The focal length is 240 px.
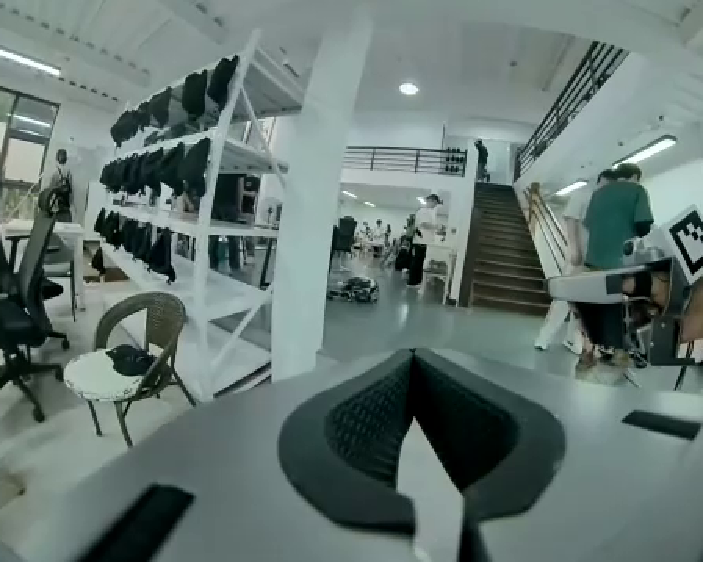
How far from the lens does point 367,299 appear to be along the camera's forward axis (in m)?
2.744

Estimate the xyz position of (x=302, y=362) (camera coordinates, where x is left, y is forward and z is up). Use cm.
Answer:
(30.4, 148.3, -50.0)

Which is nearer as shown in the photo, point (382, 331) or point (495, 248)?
point (382, 331)

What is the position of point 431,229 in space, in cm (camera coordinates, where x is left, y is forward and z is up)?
(-117.5, 330.7, 75.8)

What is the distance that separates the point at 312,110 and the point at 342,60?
15.02 inches

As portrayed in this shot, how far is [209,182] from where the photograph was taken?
922mm

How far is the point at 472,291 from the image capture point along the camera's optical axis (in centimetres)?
280.5

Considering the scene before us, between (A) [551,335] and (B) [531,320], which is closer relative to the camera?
(A) [551,335]

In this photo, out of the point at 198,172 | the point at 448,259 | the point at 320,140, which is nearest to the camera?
the point at 198,172

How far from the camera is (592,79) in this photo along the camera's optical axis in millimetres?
1233

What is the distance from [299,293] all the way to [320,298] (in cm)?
15.0

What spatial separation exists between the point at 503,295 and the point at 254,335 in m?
2.888

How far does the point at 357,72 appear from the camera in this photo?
3.926 ft

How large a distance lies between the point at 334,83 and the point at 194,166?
903 mm

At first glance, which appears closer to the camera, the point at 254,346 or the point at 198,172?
the point at 198,172

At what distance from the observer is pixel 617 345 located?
0.162 m

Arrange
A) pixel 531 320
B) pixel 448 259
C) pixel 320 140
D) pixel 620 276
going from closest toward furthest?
pixel 620 276 < pixel 320 140 < pixel 531 320 < pixel 448 259

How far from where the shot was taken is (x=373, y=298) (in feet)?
9.058

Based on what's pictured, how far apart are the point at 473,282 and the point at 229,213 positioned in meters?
3.326

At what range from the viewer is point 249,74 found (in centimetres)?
95.5

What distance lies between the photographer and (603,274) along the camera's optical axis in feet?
0.490

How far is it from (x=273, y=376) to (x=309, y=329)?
39.7 centimetres

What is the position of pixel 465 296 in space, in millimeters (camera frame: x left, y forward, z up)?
(-1435, 2799, -237)
